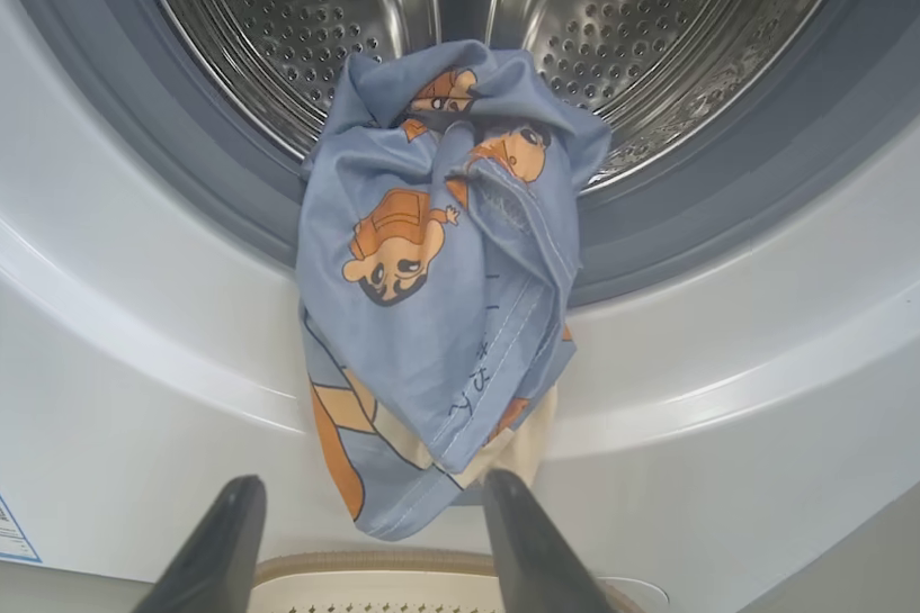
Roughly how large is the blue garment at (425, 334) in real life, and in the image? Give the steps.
True size ~ 21.5 cm
Opposite edges: (391, 538), (475, 42)
Apparent size = sqrt((475 - 391)**2 + (538 - 42)**2) = 503 px
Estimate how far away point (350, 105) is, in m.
0.250
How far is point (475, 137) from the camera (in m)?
0.212
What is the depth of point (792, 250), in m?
0.224
